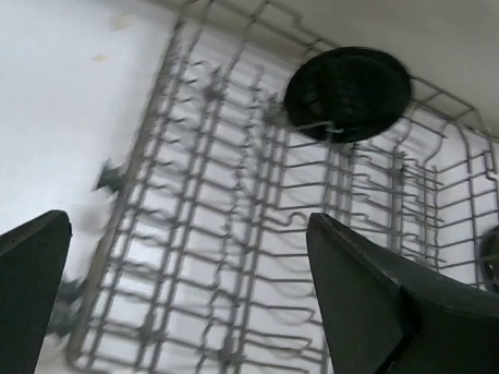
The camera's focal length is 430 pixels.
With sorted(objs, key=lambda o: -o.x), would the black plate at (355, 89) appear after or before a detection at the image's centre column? Before.
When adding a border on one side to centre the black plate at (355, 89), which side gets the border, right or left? Right.
